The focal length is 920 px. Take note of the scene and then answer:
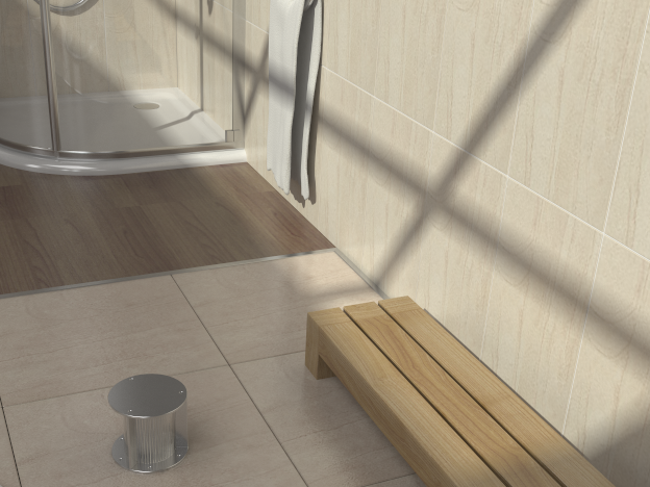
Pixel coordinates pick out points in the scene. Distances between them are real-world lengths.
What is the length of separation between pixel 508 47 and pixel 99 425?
112 centimetres

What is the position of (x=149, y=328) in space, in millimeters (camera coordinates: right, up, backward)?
(-430, -208, -2257)

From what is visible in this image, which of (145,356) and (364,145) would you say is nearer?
(145,356)

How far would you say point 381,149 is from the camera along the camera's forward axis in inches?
94.4

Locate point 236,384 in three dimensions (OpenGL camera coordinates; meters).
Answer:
(-0.20, -0.31, -2.05)

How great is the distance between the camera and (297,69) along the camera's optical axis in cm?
278

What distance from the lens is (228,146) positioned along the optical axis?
337 cm

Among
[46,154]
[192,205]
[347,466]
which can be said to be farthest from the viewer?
[46,154]

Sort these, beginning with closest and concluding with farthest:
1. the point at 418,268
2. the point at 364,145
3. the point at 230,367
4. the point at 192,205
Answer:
the point at 230,367 → the point at 418,268 → the point at 364,145 → the point at 192,205

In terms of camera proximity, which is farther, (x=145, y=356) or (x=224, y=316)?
(x=224, y=316)

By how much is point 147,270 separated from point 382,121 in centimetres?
76

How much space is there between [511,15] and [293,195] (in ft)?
4.29

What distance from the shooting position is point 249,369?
6.91 ft

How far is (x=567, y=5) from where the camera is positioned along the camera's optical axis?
1670mm

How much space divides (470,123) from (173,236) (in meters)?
1.10

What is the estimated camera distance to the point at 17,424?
188cm

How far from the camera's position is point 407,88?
87.9 inches

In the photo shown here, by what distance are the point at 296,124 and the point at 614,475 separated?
152 cm

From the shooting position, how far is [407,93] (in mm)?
2237

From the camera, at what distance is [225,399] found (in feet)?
6.55

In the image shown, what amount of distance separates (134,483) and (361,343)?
0.55m

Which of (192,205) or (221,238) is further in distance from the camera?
(192,205)

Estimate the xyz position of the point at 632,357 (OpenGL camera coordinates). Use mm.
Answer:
(542, -201, -1616)
